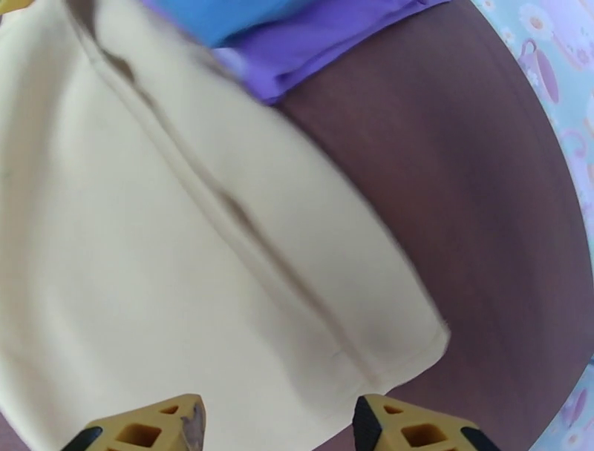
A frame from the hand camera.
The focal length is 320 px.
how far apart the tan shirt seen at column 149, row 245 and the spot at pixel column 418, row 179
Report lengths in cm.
I get 15 cm.

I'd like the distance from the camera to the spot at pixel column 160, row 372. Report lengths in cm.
Maybe 15 cm.

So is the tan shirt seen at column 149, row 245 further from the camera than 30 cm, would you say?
no

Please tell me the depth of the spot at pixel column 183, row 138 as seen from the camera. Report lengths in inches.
6 in or so.

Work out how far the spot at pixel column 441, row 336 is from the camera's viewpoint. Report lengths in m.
Roughly 0.18 m.

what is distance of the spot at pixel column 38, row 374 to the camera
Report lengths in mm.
About 135 mm from the camera.

